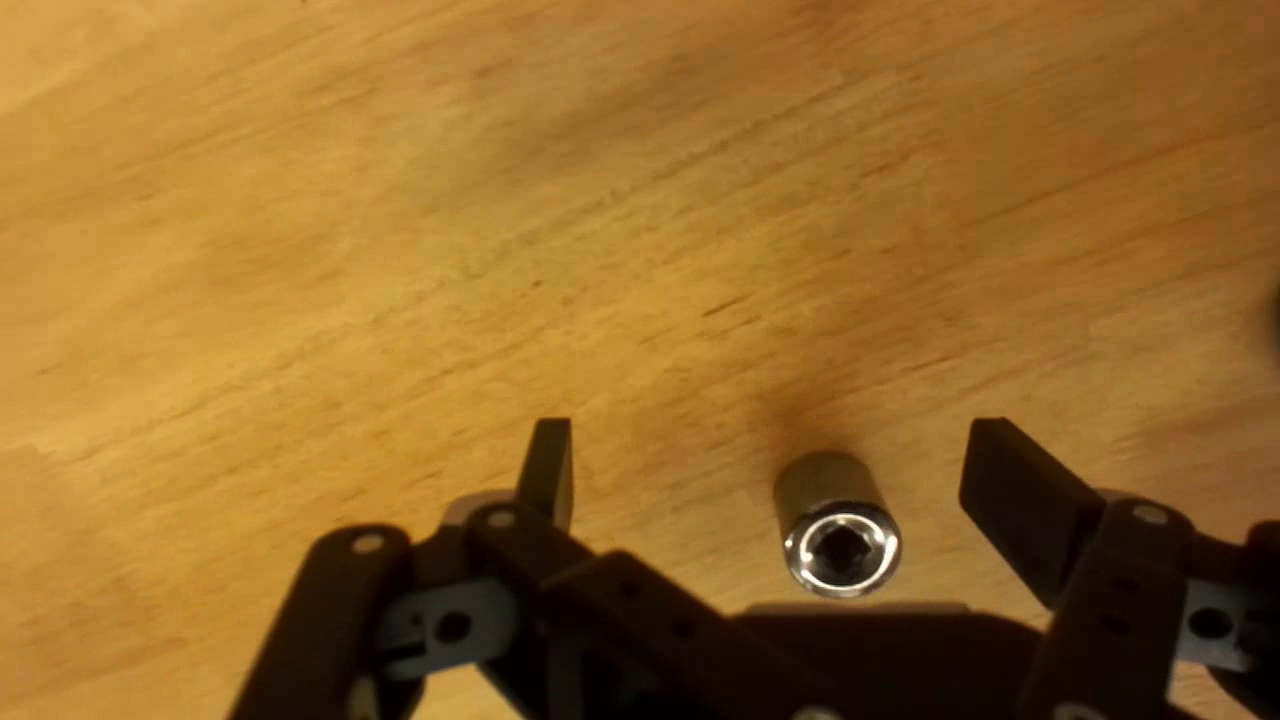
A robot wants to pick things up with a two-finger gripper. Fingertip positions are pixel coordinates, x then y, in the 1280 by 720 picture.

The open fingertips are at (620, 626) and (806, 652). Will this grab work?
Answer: No

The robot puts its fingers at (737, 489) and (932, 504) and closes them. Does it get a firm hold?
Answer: Yes

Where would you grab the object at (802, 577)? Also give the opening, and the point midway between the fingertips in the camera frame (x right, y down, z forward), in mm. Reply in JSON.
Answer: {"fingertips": [[737, 536], [929, 486]], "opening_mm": 50, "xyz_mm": [49, 39, 190]}

